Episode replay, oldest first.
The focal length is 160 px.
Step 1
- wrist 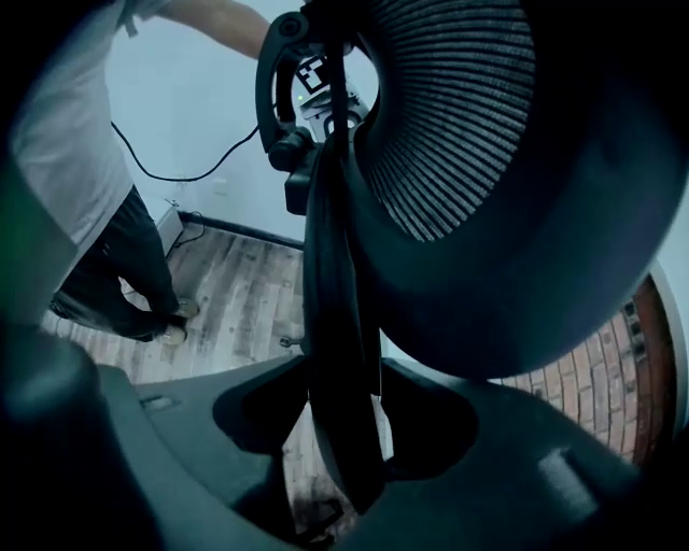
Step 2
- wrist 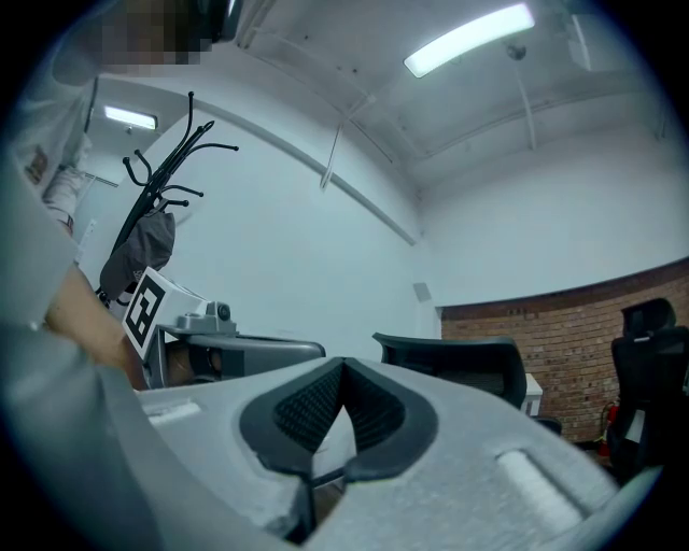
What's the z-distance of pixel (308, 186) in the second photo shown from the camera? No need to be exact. About 1075 mm
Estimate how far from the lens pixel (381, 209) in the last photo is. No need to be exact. About 1533 mm
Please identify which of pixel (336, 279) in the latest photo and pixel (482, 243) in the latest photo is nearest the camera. Pixel (336, 279) in the latest photo
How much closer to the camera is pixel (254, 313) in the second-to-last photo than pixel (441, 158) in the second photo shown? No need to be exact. 849 mm
